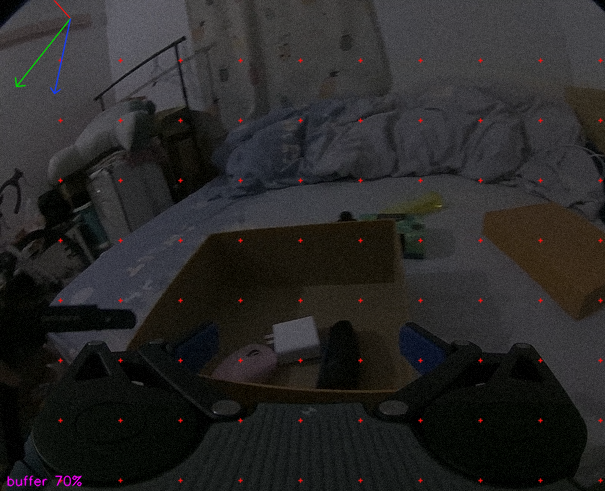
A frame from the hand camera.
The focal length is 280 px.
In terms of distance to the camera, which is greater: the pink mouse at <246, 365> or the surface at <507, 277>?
the surface at <507, 277>
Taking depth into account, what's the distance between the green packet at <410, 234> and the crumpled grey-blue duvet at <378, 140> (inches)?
22.6 inches
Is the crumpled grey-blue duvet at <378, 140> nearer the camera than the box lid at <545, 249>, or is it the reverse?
the box lid
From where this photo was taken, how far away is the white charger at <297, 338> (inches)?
14.0 inches
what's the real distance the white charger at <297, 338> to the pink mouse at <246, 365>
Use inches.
2.9 inches
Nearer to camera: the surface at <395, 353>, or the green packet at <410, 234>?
the surface at <395, 353>
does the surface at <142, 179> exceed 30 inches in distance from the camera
yes
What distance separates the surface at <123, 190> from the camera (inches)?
45.5 inches
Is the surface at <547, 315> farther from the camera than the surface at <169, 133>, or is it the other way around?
the surface at <169, 133>
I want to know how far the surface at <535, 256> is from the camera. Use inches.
14.6 inches
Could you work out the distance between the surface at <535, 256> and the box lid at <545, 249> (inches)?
1.1 inches
